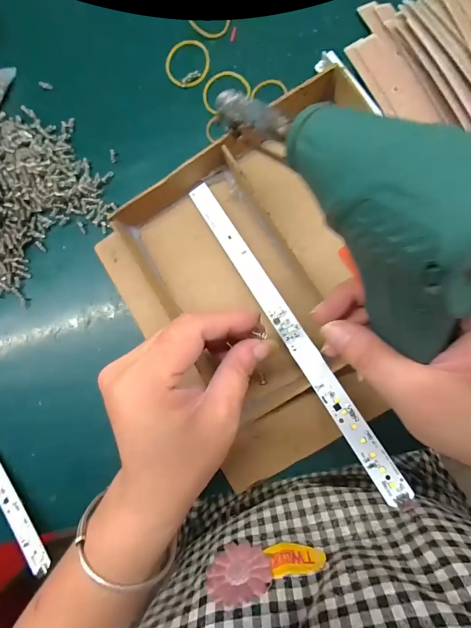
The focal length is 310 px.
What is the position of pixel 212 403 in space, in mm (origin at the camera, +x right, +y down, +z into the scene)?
(-12, 48, 168)

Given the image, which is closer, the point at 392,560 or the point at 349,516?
the point at 392,560

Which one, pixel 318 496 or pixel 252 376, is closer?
pixel 318 496

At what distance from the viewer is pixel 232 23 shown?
289 mm

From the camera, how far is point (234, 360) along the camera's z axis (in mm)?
182

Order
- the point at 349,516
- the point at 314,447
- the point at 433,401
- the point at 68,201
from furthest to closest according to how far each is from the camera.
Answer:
the point at 68,201 → the point at 314,447 → the point at 349,516 → the point at 433,401

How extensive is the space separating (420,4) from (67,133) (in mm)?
331

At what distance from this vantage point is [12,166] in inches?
11.56

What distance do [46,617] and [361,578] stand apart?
0.646 feet

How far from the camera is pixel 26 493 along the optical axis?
28.1 cm

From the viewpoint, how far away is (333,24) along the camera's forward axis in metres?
0.279

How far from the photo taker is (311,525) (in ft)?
0.699

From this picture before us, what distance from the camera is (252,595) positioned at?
0.172 m

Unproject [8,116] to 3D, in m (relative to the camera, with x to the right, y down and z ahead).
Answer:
(-0.227, -0.197, 0.311)

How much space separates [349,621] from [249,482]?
123 millimetres

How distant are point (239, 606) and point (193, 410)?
0.112m

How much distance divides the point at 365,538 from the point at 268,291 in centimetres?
17.9

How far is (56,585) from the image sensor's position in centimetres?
20.4

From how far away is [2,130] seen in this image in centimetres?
30.7

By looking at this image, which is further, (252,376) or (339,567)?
(252,376)

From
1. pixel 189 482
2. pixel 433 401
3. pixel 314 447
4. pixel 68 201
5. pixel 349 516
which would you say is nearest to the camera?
pixel 433 401

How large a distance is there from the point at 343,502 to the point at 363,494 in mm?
15

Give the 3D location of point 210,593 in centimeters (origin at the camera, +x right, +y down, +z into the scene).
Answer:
(-1.4, 15.9, 17.8)
